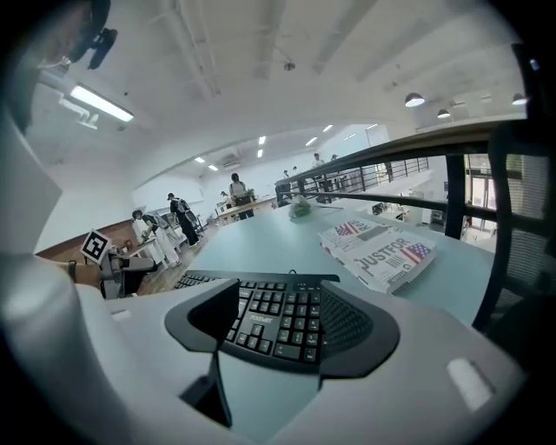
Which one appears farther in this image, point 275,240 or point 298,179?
point 298,179

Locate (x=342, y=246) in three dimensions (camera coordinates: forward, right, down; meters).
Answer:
(0.289, 0.151, 0.065)

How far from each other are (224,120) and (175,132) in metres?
1.196

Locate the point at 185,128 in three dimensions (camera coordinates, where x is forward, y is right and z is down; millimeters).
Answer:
(2243, -2108, -2049)

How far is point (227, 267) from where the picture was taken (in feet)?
1.451

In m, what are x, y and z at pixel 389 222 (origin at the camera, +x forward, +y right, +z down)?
(0.356, 0.363, 0.011)

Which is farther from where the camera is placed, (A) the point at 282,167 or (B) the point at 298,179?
(A) the point at 282,167

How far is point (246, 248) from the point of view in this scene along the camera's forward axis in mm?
558

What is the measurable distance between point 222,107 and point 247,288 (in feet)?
11.699

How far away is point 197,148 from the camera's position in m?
2.452

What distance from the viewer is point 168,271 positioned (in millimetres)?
2377

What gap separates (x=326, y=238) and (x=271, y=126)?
323.9 cm

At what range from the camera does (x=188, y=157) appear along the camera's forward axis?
2.454 m

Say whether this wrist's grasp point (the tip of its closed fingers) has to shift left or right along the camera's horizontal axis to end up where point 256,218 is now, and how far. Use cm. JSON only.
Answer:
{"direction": "left", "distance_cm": 17.5}

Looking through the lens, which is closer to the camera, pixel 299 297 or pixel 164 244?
pixel 299 297

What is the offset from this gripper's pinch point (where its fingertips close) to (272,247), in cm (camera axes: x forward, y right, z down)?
(39.0, -1.8, 5.6)

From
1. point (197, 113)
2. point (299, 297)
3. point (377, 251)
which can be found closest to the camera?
point (299, 297)

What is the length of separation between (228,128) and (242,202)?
172.1 centimetres

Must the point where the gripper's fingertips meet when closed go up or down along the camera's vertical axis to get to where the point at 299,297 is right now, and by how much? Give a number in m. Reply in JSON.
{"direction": "down", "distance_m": 0.070}

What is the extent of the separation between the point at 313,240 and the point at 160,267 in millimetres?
4211

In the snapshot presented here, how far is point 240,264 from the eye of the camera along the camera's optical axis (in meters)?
0.438

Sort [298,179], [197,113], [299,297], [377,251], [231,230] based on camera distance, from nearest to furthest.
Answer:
[299,297] → [377,251] → [231,230] → [298,179] → [197,113]

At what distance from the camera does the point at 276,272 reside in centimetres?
34.0

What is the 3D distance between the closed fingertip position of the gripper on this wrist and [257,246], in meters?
0.449

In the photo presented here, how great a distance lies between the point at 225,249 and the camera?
2.015 feet

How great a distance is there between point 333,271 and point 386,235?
0.511ft

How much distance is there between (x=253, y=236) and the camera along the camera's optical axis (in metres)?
0.677
